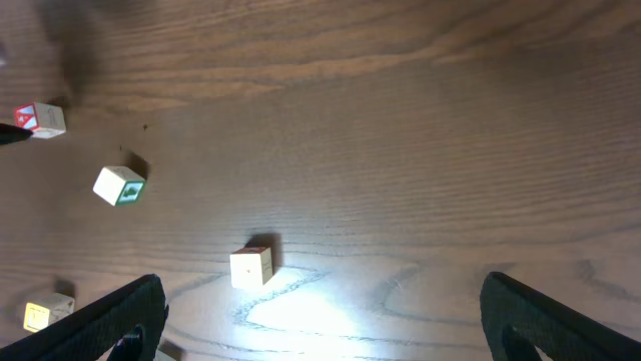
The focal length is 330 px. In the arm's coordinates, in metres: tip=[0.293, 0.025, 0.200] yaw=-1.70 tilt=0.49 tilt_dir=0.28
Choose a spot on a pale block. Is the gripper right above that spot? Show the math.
Pale block: pixel (45, 311)
Where the gripper would land: (365, 220)
Gap right in the image ≈ -0.335 m
Gap up in the image ≈ -0.106 m
Image right, in the arm's axes = (cos(yaw), sin(yaw)) = (cos(-1.70), sin(-1.70)) = (-0.129, -0.992)
Image up, in the arm's axes = (-sin(yaw), cos(yaw)) = (0.992, -0.129)
Move = gap right · image right + gap up · image up = -0.335 · (-0.129, -0.992) + (-0.106) · (0.992, -0.129) = (-0.062, 0.346) m
Target = tip + move = (0.293, 0.025) + (-0.062, 0.346) = (0.231, 0.371) m
Distance to move = √((-0.062)² + 0.346²) = 0.352 m
Lined up (within 0.02 m)? 0.352 ≥ 0.02, so no
